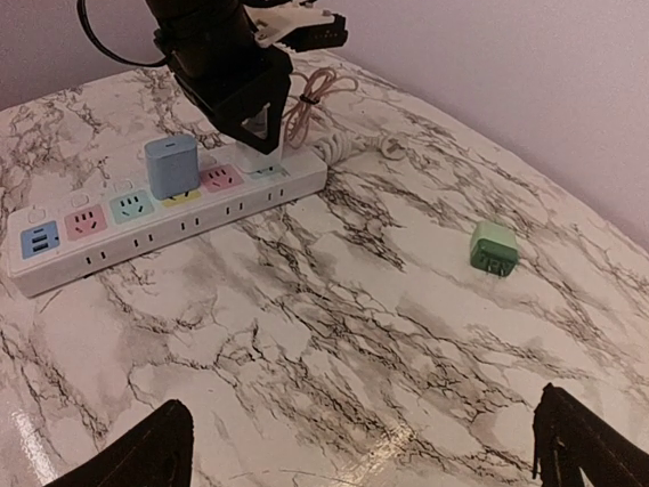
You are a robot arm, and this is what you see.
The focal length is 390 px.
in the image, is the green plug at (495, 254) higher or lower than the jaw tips Higher.
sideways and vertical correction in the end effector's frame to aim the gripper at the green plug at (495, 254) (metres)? Right by 0.126 m; down by 0.084 m.
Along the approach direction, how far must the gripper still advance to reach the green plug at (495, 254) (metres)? 0.232 m.
